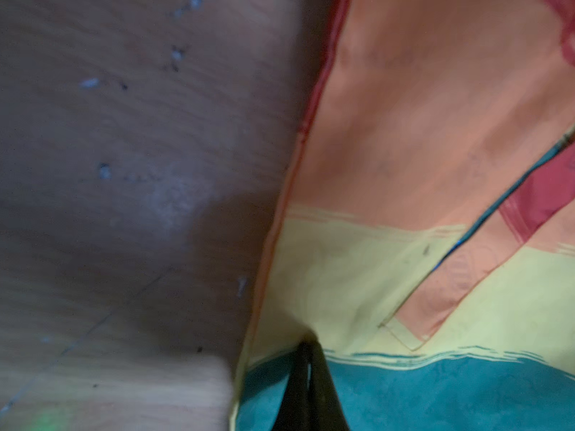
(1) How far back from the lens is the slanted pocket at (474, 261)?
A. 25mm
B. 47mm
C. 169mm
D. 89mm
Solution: D
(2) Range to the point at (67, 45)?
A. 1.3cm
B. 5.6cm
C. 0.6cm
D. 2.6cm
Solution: B
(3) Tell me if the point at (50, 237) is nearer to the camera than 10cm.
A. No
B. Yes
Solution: B
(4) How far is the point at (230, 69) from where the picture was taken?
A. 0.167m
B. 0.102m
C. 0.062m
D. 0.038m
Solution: C
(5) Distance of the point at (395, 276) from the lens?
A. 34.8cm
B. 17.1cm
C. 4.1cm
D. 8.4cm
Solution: D
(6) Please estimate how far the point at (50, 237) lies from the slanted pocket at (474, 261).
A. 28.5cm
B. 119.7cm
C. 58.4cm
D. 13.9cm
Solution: D
